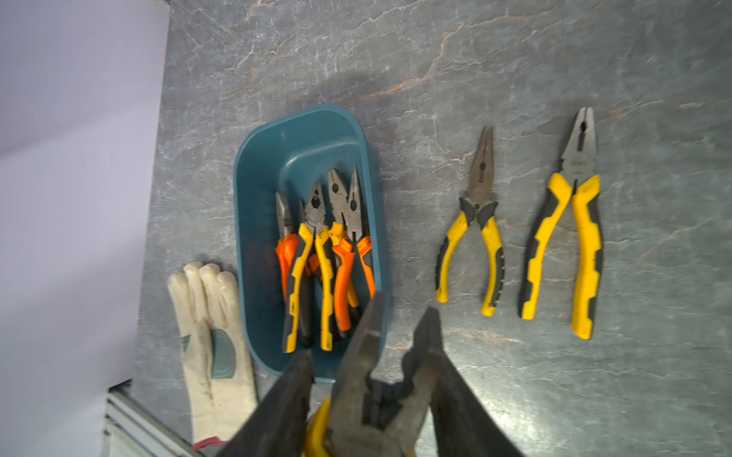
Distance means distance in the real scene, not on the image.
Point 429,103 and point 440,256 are 15.0 cm apart.
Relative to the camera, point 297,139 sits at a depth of 30.2 cm.
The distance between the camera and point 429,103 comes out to 27.3 cm.
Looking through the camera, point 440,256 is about 25.0 cm away.
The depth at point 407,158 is 28.0 cm.
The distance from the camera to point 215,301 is 37.1 cm.
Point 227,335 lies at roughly 36.3 cm from the camera.
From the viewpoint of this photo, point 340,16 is 31.9 cm away.
